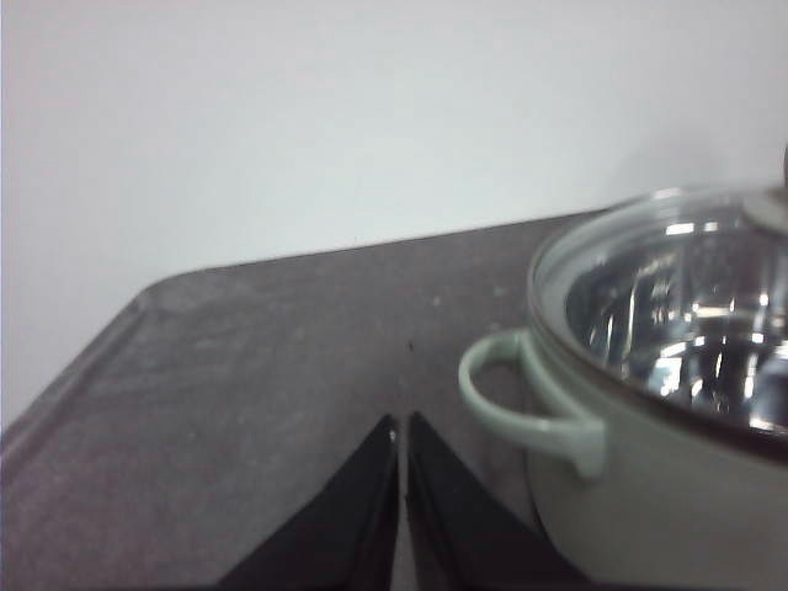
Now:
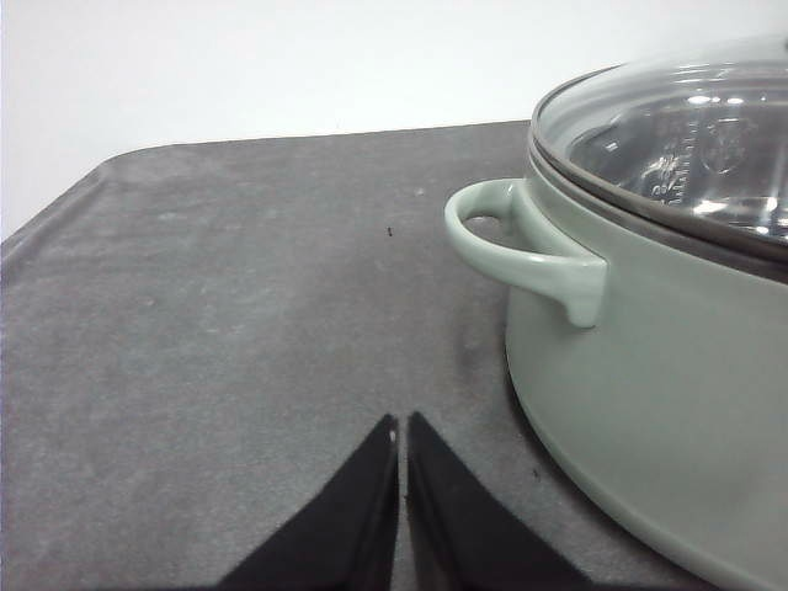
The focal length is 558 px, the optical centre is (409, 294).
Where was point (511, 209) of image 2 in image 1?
[518, 359]
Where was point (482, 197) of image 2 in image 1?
[491, 351]
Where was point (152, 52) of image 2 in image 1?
[185, 189]
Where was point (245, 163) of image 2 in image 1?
[272, 282]
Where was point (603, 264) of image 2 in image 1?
[601, 427]
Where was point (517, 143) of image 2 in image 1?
[525, 246]
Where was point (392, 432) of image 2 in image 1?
on the gripper
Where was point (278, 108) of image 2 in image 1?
[301, 229]
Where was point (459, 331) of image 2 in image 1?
[484, 450]
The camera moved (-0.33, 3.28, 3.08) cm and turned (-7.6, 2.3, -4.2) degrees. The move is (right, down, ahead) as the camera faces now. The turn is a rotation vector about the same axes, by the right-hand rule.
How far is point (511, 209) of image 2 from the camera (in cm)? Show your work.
Match in image 1: (518, 359)
Lens distortion: small
Without the rotation = (518, 359) rotated by (7.6, -2.3, 4.2) degrees = (492, 291)
Parallax in y = 291 − 209 = 82 px
Pixels from centre = 291 − 294 = -3 px
Depth = (focal length × move down − pixels from centre × move ahead) / parallax = (558 × 3.28 − (-3) × 3.08) / 82 = (1830.24 − (-9.24)) / 82 = 1839.48 / 82 = 22.4 cm
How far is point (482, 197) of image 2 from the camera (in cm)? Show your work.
Match in image 1: (491, 351)
Lens distortion: small
Without the rotation = (491, 351) rotated by (7.6, -2.3, 4.2) degrees = (466, 282)
Parallax in y = 282 − 197 = 85 px
Pixels from centre = 282 − 294 = -12 px
Depth = (focal length × move down − pixels from centre × move ahead) / parallax = (558 × 3.28 − (-12) × 3.08) / 85 = (1830.24 − (-36.96)) / 85 = 1867.2 / 85 = 22.0 cm
